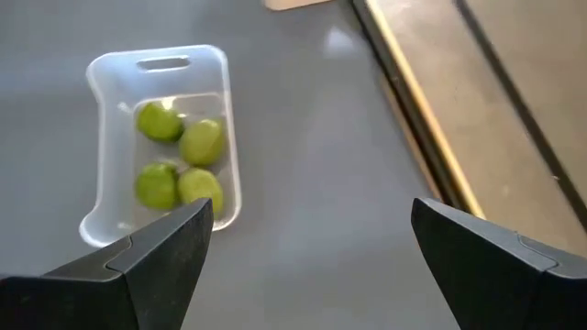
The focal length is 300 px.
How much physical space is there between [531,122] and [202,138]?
1.68m

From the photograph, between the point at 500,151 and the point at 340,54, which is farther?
the point at 500,151

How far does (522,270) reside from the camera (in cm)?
6.3

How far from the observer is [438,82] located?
145.5 cm

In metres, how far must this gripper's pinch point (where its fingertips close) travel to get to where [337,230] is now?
0.25

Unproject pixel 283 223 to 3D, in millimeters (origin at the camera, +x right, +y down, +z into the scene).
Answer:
(-10, 67, 346)

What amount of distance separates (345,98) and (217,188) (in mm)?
209

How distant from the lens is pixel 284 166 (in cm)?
36.7

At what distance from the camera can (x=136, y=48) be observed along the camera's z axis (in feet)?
1.33

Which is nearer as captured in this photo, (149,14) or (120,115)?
(120,115)

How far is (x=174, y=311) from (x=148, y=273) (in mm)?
20

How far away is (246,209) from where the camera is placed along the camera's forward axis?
1.142 feet

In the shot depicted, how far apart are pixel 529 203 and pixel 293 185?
140.4cm

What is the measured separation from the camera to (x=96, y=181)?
0.34 metres

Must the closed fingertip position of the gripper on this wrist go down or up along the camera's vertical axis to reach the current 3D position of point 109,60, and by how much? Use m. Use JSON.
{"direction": "up", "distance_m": 0.127}

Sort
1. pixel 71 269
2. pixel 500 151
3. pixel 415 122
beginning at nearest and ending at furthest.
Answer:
pixel 71 269
pixel 415 122
pixel 500 151

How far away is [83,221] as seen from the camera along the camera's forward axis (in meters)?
0.26

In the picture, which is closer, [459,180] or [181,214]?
[181,214]

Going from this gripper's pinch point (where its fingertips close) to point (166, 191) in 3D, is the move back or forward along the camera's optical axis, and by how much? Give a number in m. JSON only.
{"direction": "forward", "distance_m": 0.197}

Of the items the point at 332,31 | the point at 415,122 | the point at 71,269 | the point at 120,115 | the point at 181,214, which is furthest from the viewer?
the point at 332,31

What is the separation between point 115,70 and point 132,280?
1.073 ft

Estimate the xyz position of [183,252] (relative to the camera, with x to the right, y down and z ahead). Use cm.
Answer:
(-3.0, 2.5, 8.4)

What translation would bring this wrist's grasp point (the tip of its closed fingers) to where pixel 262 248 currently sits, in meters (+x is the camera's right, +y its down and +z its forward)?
(-0.044, 0.076, 0.227)

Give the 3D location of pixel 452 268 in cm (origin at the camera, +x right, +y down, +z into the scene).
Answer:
(4.6, 3.0, 8.6)

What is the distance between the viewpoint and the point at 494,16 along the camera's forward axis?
1.62 meters

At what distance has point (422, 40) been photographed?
5.013 feet

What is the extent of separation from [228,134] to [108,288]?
0.29 m
